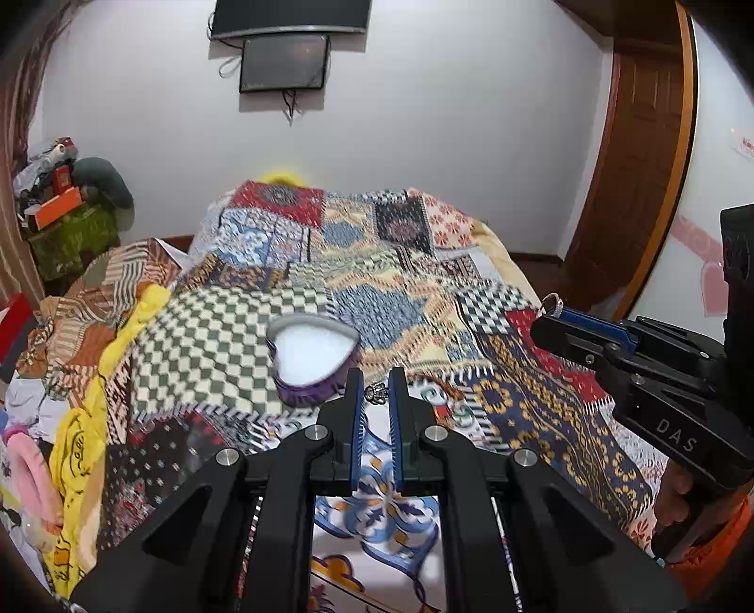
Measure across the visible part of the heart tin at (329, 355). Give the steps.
Real size ≈ 8.8 cm
Opposite edges: (273, 365), (360, 350)
Size in pixels = sqrt((360 - 273)^2 + (365 - 350)^2) = 88 px
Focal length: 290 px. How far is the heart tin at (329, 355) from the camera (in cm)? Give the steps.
Depth = focal length * real size / size in pixels = 290 * 8.8 / 88 = 29.0 cm
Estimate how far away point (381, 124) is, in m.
1.248
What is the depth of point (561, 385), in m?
0.281
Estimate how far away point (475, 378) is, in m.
0.272
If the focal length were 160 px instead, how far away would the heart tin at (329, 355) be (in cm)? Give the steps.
Depth = focal length * real size / size in pixels = 160 * 8.8 / 88 = 16.0 cm
